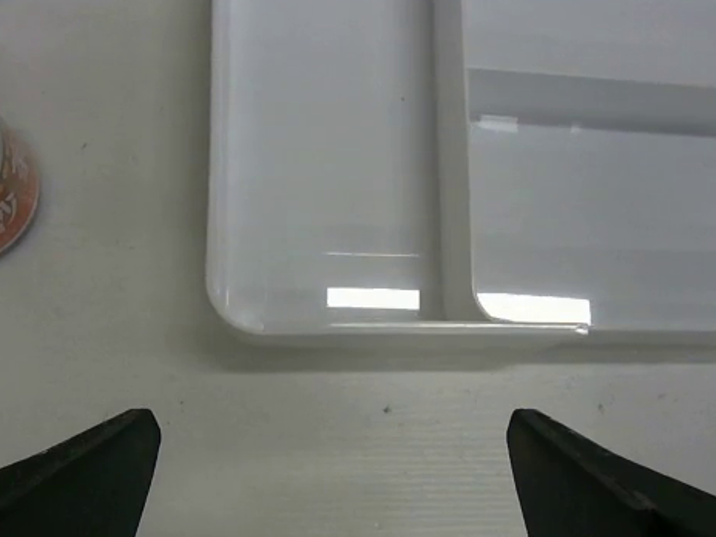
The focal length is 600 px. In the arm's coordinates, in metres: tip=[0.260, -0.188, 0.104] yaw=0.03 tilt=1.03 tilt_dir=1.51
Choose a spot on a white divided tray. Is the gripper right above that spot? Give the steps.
White divided tray: at (332, 210)
Spot straight below the gripper: (302, 432)
Offset right in the picture ≈ 0.011 m
Offset up in the picture ≈ 0.092 m
Picture right, in the arm's axes = (cos(yaw), sin(yaw)) = (cos(0.03), sin(0.03)) = (1.000, 0.030)
Picture up, in the arm's axes = (-sin(yaw), cos(yaw)) = (-0.030, 1.000)
Move = offset right * picture right + offset up * picture up = 0.011 * (1.000, 0.030) + 0.092 * (-0.030, 1.000) = (0.008, 0.092) m
Goal = tip + move = (0.260, -0.188) + (0.008, 0.092) = (0.268, -0.096) m
Distance to move = sqrt(0.008^2 + 0.092^2) = 0.092 m
Lined up (within 0.02 m)? 0.092 >= 0.02, so no
